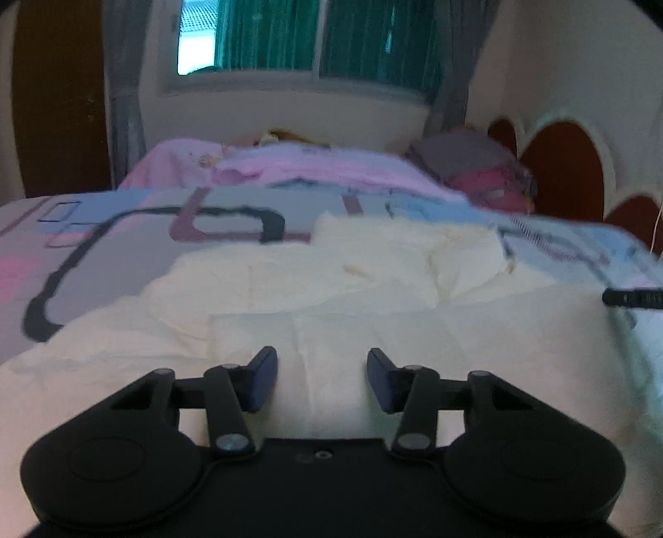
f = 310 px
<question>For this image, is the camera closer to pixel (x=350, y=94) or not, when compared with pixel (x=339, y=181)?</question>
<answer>No</answer>
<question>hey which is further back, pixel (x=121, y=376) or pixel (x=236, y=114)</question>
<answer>Pixel (x=236, y=114)</answer>
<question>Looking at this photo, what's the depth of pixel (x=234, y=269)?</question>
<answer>0.25 m</answer>
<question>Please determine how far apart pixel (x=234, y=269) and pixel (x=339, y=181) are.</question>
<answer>0.40 m</answer>
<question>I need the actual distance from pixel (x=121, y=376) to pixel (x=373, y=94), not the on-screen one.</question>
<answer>1.82 m</answer>
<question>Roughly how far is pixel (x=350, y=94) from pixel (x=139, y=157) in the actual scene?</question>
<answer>1.23 m</answer>
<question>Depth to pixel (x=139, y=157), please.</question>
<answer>1.42 m</answer>
